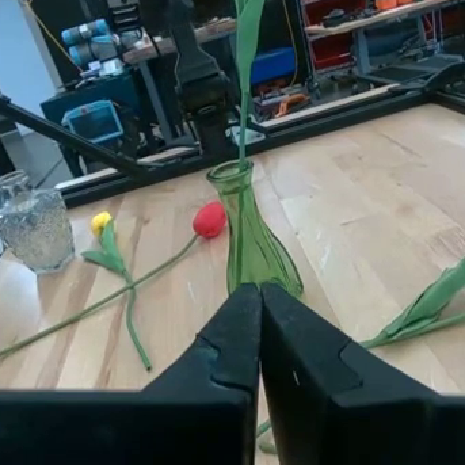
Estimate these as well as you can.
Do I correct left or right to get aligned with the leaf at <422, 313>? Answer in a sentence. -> Aligning the TCP with the leaf at <422, 313> requires a shift to the right.
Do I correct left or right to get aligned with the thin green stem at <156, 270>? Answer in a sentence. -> Aligning the TCP with the thin green stem at <156, 270> requires a shift to the left.
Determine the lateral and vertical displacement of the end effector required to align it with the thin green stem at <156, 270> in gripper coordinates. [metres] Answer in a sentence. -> Aligning the claw with the thin green stem at <156, 270> in the gripper's frame takes 0.083 metres left and 0.162 metres down.
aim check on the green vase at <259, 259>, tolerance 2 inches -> No.
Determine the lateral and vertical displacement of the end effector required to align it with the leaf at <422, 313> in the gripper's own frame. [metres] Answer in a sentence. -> To line the gripper up with the leaf at <422, 313> in its own frame, it should move 0.129 metres right and 0.110 metres down.
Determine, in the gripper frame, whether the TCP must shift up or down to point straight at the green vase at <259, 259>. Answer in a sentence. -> In the end effector's frame, the vertical direction toward the green vase at <259, 259> is down.
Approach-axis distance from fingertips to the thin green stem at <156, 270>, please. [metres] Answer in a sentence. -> The approach depth from the fingertips to the thin green stem at <156, 270> is about 0.336 metres.
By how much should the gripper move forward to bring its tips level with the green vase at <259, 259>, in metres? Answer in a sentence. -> Along where the gripper points, the separation between its tips and the green vase at <259, 259> is 0.215 metres.
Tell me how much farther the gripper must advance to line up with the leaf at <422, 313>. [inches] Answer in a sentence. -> The forward distance from the fingertips along the tool axis to the leaf at <422, 313> is 6.5 inches.
